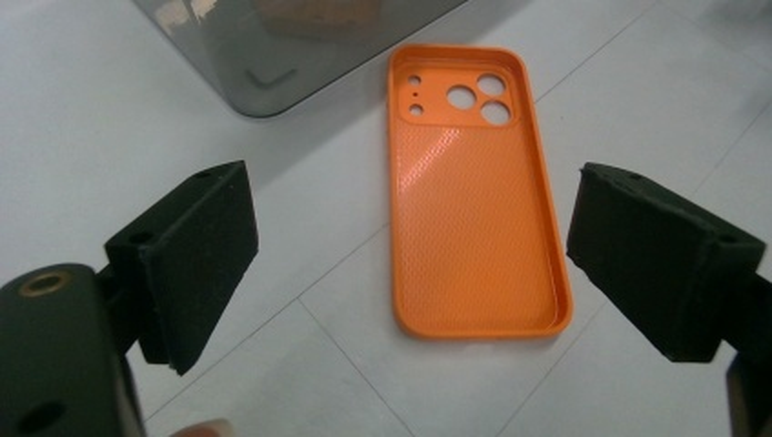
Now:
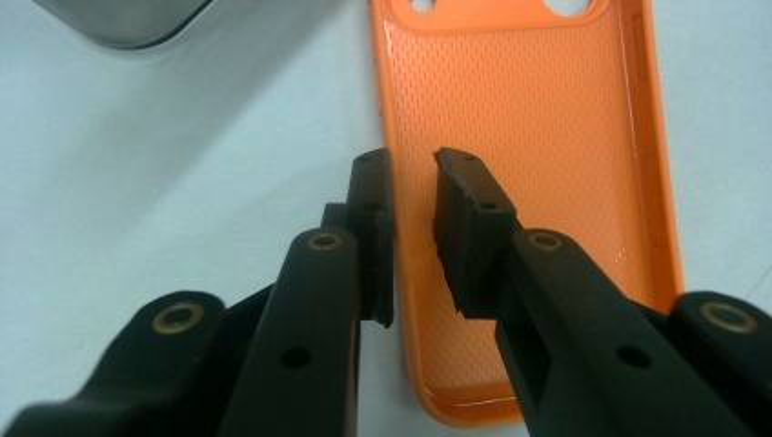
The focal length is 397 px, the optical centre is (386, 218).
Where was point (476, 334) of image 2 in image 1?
[438, 289]
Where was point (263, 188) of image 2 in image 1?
[315, 193]
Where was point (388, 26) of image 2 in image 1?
[396, 120]
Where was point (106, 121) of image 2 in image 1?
[233, 150]
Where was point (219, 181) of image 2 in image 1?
[290, 187]
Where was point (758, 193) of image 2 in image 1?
hidden
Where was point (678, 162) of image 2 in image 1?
[566, 206]
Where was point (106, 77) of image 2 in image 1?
[238, 130]
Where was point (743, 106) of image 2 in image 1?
hidden
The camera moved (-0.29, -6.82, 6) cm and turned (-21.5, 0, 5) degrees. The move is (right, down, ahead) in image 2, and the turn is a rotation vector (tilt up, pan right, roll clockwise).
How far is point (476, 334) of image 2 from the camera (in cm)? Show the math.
Match in image 1: (438, 289)
Lens distortion: small
With the camera's turn undone = (438, 289) rotated by (21.5, 0, -5) degrees = (438, 134)
Shift in y = 134 - 334 = -200 px
Pixels from centre = 134 - 218 = -84 px
Depth = (focal length * move down - pixels from centre * move ahead) / shift = (397 * (-6.82) - (-84) * 6) / (-200) = (-2707.54 - (-504)) / (-200) = -2203.54 / (-200) = 11.0 cm
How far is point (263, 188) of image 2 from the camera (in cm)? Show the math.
Match in image 1: (315, 193)
Lens distortion: small
With the camera's turn undone = (315, 193) rotated by (21.5, 0, -5) degrees = (299, 40)
Shift in y = 40 - 188 = -148 px
Pixels from centre = 40 - 218 = -178 px
Depth = (focal length * move down - pixels from centre * move ahead) / shift = (397 * (-6.82) - (-178) * 6) / (-148) = (-2707.54 - (-1068)) / (-148) = -1639.54 / (-148) = 11.1 cm
